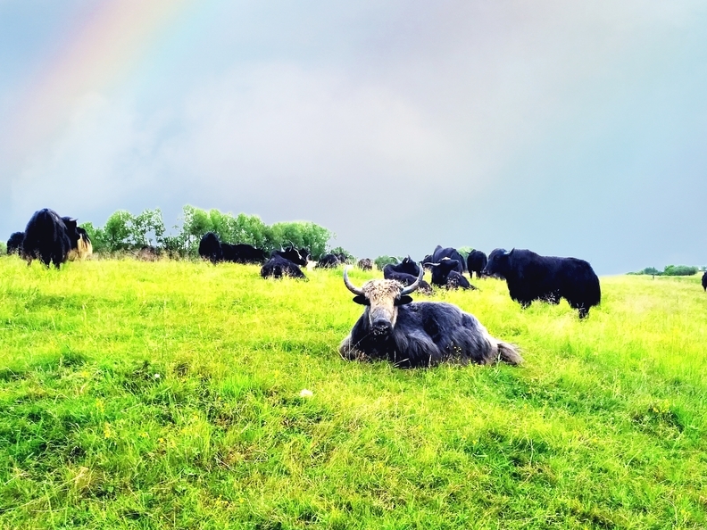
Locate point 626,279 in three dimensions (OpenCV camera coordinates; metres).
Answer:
(25.17, 1.42, 42.90)

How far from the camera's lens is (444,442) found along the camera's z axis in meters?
4.90

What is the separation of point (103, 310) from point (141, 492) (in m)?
5.77

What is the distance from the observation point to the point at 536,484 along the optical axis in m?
4.41

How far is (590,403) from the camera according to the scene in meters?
6.36

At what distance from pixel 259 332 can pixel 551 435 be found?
16.1 feet

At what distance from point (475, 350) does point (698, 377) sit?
144 inches

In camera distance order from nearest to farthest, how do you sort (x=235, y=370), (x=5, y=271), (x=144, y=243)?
(x=235, y=370), (x=5, y=271), (x=144, y=243)

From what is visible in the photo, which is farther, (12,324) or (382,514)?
(12,324)

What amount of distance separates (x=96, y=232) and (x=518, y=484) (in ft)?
173

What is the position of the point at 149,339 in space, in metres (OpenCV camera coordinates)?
(-3.02, 1.13, 7.17)

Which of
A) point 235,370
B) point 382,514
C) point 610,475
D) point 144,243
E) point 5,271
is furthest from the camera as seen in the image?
point 144,243

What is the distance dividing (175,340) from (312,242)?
5762cm

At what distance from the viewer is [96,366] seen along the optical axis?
5862mm

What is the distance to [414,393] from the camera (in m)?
6.18

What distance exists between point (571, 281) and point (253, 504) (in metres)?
14.6

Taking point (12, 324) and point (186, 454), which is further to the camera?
point (12, 324)

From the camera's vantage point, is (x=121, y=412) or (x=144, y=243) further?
(x=144, y=243)

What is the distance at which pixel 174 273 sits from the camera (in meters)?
15.6

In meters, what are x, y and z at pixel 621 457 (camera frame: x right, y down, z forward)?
(2.97, 2.13, 5.03)

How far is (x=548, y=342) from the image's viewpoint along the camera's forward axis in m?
9.26

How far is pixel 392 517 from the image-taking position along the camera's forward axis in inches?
150

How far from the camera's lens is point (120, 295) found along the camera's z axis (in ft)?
32.7
